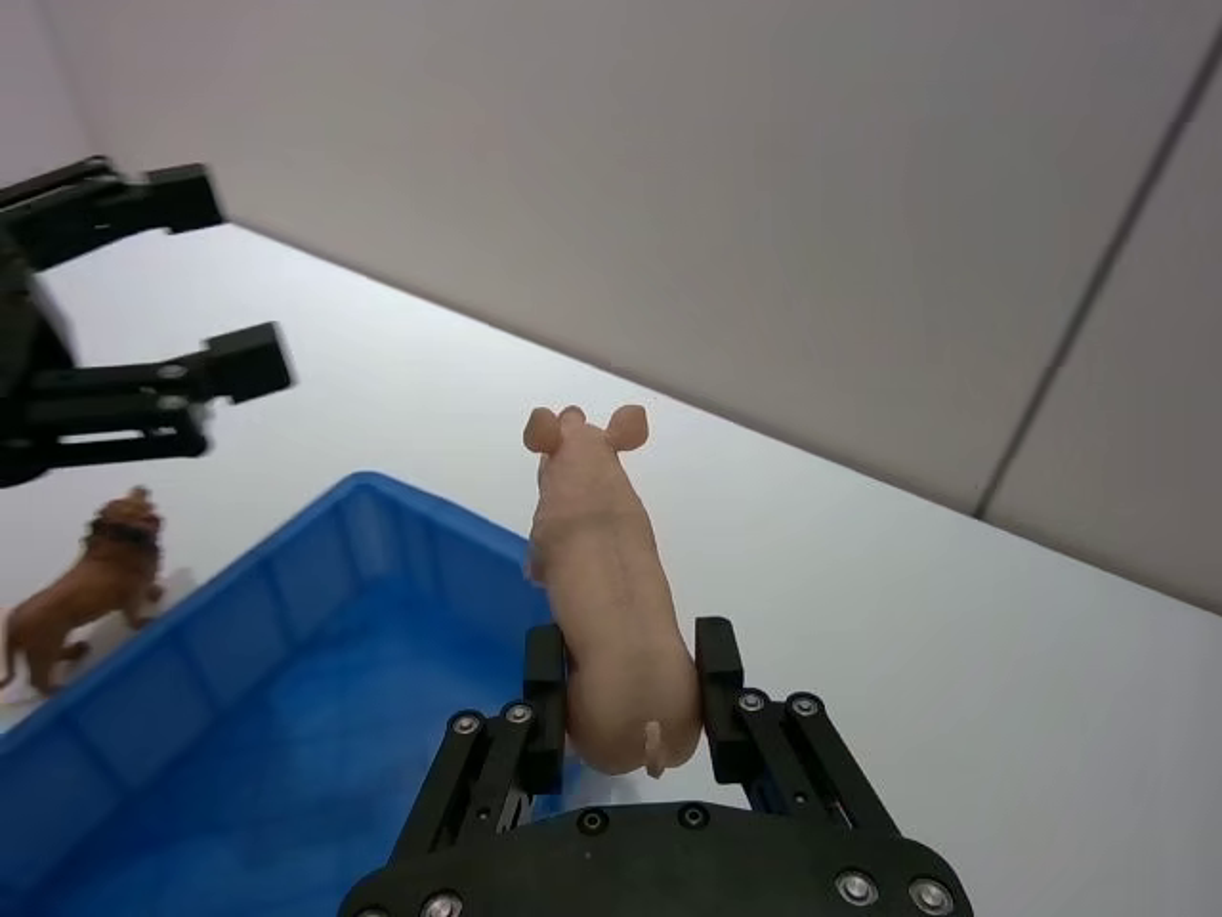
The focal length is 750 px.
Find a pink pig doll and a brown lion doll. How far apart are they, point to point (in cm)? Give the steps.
Pink pig doll: at (598, 545), depth ≈ 16.8 cm
Brown lion doll: at (86, 585), depth ≈ 35.6 cm
Offset across the image ≈ 25.0 cm
Depth offset = 35.6 - 16.8 = 18.8 cm
Straight-line distance = √(offset across the image² + depth offset²) = √(25.0² + 18.8²) = 31.3 cm
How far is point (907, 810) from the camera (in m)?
0.340
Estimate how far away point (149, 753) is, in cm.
32.3
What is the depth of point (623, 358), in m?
0.597
